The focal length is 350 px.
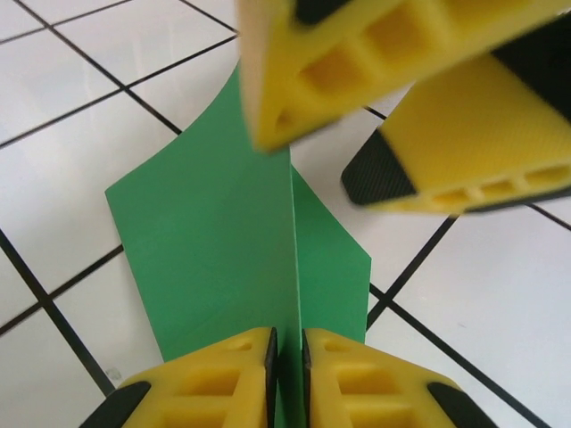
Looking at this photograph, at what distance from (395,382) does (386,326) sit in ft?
0.27

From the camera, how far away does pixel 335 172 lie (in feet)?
0.63

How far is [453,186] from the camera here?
9.6 centimetres

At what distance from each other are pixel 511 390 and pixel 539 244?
0.250ft

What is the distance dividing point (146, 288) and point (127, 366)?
0.102 ft

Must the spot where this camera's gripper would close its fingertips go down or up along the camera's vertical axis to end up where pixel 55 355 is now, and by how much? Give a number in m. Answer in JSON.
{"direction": "down", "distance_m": 0.018}

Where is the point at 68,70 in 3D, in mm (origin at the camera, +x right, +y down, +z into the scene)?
(-142, -96, 230)

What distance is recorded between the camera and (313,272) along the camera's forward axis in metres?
0.16

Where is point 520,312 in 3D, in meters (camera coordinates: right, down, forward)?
(0.102, 0.042, 0.151)

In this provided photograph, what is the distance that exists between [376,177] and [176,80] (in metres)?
0.17

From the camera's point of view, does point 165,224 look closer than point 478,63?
No

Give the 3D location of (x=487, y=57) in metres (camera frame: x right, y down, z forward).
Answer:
(0.054, -0.042, 0.093)

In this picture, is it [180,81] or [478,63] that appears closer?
[478,63]

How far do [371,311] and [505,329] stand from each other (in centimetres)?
5.7

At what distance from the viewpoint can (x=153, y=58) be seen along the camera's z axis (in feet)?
0.80

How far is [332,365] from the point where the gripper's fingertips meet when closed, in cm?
2.5

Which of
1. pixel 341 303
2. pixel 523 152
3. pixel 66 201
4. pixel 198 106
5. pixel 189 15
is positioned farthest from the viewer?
pixel 189 15

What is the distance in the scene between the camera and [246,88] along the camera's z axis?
74 mm

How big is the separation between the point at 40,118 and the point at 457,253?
0.24 metres

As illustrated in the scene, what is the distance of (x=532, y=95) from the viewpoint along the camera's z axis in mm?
85

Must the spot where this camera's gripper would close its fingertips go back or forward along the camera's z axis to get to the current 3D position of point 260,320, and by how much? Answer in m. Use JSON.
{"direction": "forward", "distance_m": 0.045}

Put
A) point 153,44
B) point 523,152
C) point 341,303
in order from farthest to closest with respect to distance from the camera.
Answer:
point 153,44, point 341,303, point 523,152

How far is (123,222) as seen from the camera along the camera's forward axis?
16.5 centimetres

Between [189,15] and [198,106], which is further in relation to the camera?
[189,15]

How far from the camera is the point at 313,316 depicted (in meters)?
0.14

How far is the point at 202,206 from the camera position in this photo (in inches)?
6.75

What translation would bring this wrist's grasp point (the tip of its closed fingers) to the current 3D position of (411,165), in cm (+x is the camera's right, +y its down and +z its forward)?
(3.6, -4.9, 1.0)
